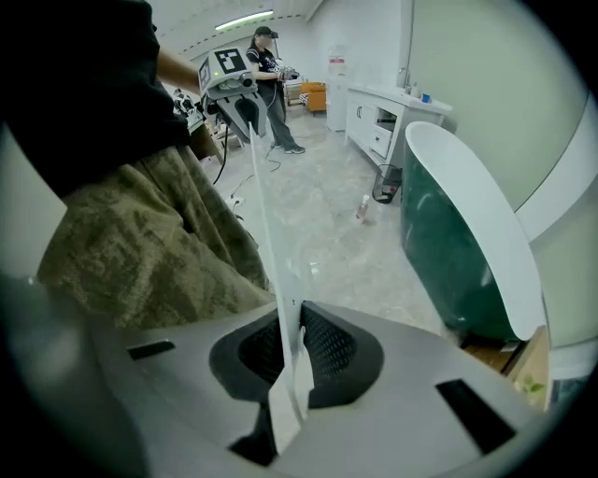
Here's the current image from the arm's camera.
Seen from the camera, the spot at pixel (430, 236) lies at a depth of 60.6 cm.
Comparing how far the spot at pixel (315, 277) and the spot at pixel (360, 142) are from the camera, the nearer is the spot at pixel (315, 277).
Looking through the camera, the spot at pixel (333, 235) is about 107.7 cm away.
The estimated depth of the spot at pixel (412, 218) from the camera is 71.8 cm.
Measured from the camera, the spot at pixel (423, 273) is 74.1 cm away.
